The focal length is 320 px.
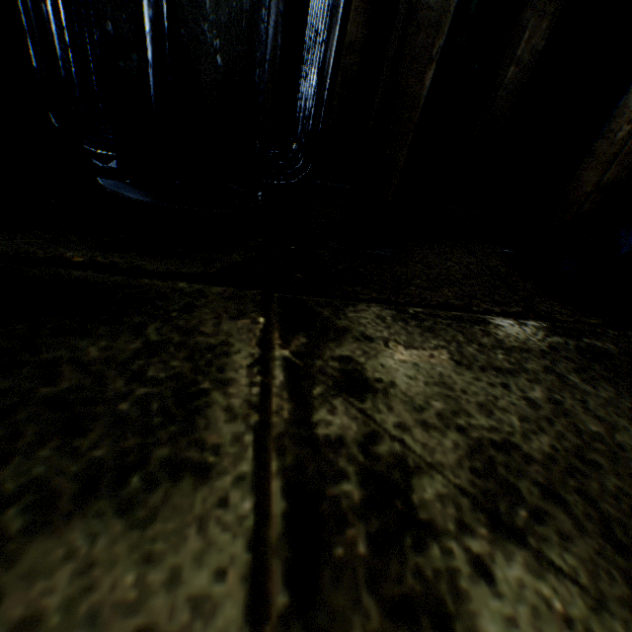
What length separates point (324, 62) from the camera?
264cm

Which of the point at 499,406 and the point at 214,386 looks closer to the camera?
the point at 214,386

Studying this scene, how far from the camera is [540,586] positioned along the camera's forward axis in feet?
3.28

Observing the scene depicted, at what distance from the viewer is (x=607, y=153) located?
2.77m

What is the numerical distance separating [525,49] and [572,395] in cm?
446

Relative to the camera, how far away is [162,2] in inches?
62.5

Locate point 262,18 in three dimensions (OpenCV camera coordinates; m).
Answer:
(-0.37, -2.05, 2.18)

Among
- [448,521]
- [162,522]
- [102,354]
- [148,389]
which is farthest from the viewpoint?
[102,354]

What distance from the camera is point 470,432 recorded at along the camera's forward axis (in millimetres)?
1445

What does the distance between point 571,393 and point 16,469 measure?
2.54 meters

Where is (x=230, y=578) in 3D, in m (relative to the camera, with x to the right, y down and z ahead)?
(-0.23, 0.72, 0.86)

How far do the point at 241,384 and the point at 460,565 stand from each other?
1008mm

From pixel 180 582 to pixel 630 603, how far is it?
1395mm

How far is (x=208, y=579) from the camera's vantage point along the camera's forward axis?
85 cm

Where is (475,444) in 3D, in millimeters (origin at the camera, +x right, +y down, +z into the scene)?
(703, 568, 1393)

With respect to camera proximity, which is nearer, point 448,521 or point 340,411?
point 448,521

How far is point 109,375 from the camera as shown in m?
1.30

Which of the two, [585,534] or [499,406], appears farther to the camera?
[499,406]

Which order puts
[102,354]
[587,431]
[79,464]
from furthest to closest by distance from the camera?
[587,431] → [102,354] → [79,464]

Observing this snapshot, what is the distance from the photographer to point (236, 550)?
36.1 inches

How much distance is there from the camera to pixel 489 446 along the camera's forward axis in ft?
4.59

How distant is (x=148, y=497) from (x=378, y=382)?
1.05 m

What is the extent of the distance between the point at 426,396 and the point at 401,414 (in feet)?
0.67
